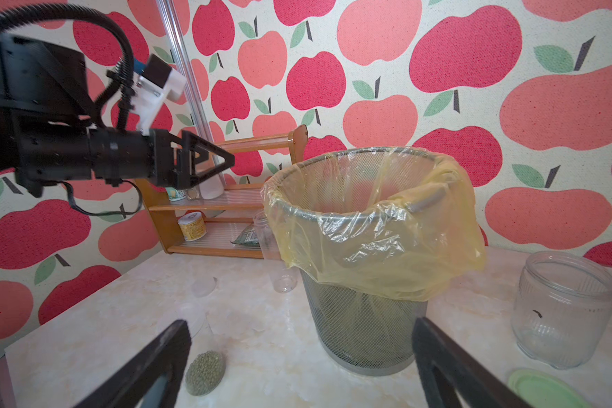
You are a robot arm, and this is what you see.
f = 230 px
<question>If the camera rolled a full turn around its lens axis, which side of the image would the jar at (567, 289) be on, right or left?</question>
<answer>right</answer>
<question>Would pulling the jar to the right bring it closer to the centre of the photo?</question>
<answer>no</answer>
